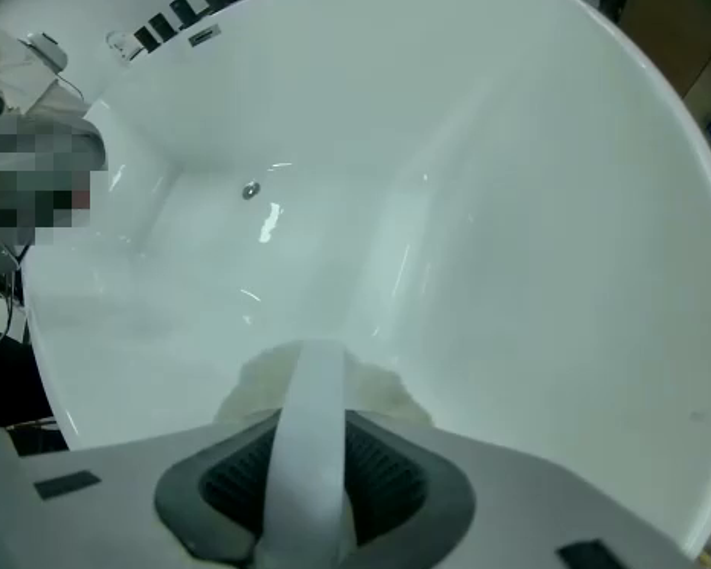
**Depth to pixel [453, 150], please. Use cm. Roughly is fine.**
45cm

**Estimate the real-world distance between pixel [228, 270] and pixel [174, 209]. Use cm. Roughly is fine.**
44cm

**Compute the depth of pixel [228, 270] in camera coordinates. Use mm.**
599mm

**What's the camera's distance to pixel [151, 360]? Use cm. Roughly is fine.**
54cm

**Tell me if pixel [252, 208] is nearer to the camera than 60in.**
Yes

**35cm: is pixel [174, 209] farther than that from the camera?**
Yes

